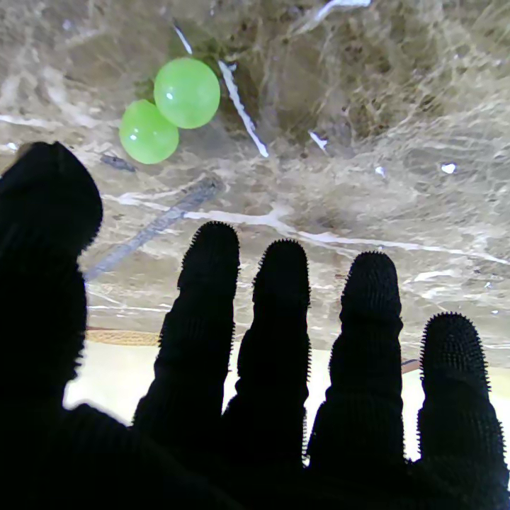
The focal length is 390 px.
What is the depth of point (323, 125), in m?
0.132
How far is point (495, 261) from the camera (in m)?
0.198
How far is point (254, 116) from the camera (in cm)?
13.3
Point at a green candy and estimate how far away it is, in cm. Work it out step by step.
Location: (188, 91)
Edge pixels: (154, 93), (219, 93)
Span in the image = 219 − 154 = 65 px
True span ≈ 1.9 cm
Depth = focal length × true span / span in the image = 390 × 1.9 / 65 = 11.4 cm
